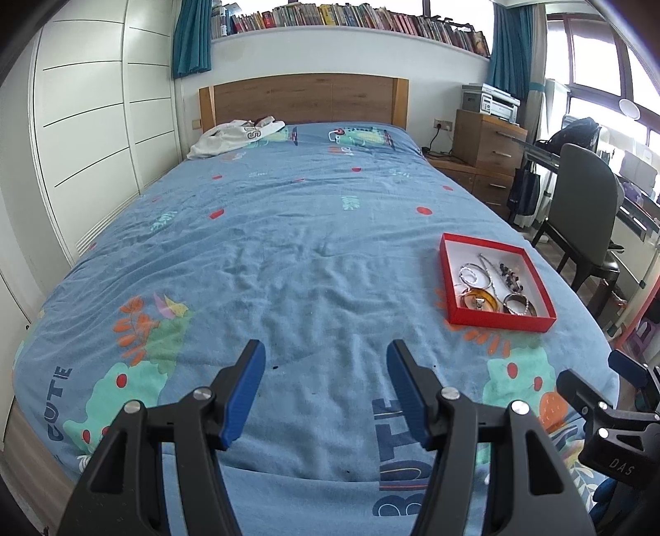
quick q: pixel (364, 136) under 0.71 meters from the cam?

No.

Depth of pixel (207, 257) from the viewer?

0.45 meters.

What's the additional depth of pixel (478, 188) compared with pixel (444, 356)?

1.28 meters.

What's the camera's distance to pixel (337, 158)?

1.04 meters.

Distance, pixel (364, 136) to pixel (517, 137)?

1.23 meters.

